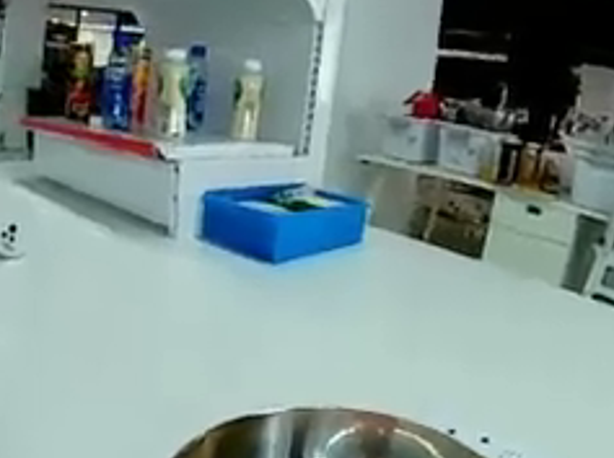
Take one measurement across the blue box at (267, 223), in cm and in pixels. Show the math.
Physical size ≈ 31.4 cm
Edge pixels: (203, 223), (366, 223)
Size in the image = 366 - 203 = 163 px
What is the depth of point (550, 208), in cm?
217.8
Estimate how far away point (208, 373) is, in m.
0.544
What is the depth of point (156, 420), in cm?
45.5
